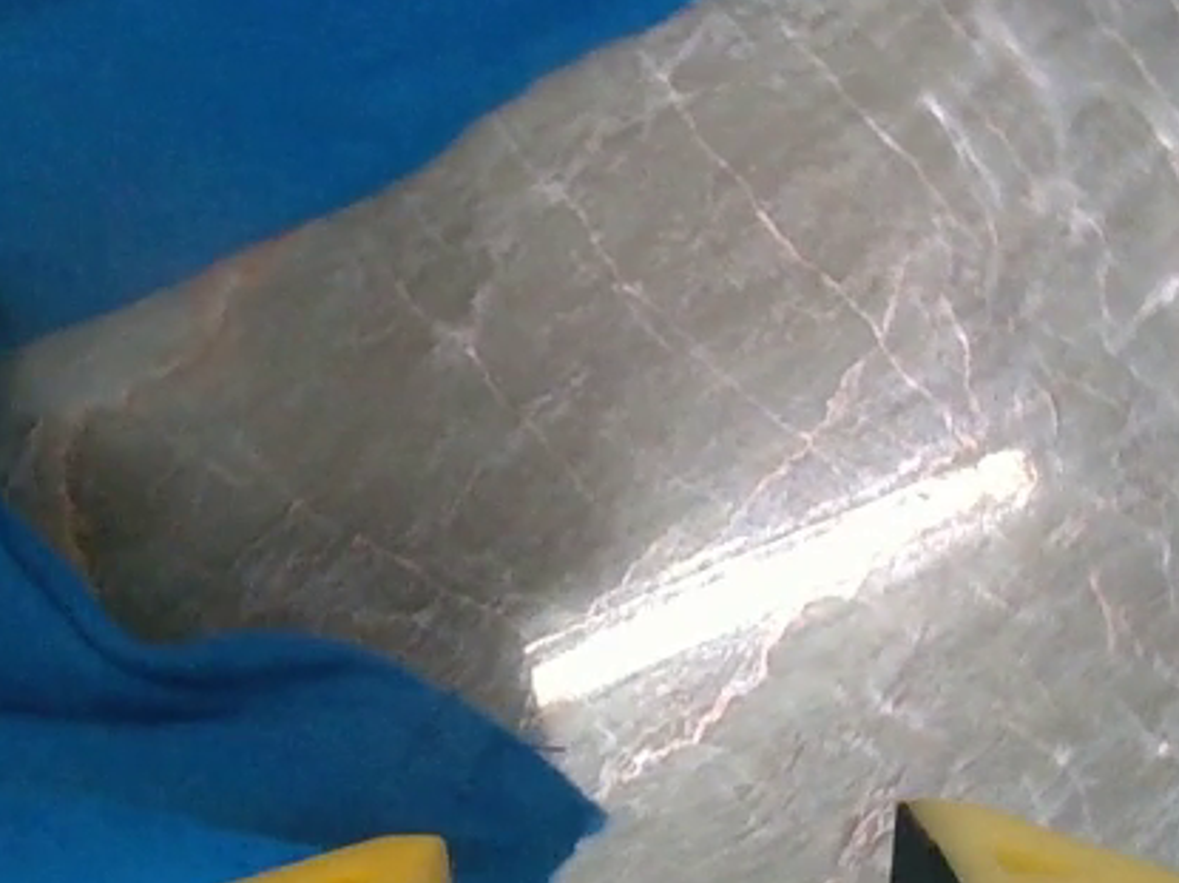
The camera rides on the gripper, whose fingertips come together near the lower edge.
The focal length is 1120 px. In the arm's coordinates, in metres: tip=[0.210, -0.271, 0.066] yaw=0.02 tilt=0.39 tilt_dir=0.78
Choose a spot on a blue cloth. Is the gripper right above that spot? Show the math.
Blue cloth: pixel (103, 21)
Where the gripper would land: (549, 643)
Offset right in the picture ≈ -0.045 m
Offset up in the picture ≈ 0.076 m
Picture right, in the arm's axes = (cos(yaw), sin(yaw)) = (cos(0.02), sin(0.02)) = (1.000, 0.020)
Picture up, in the arm's axes = (-sin(yaw), cos(yaw)) = (-0.020, 1.000)
Move = offset right × picture right + offset up × picture up = -0.045 × (1.000, 0.020) + 0.076 × (-0.020, 1.000) = (-0.047, 0.075) m
Target = tip + move = (0.210, -0.271) + (-0.047, 0.075) = (0.163, -0.196) m
Distance to move = √((-0.047)² + 0.075²) = 0.089 m
Lined up (within 0.02 m)? 0.089 ≥ 0.02, so no
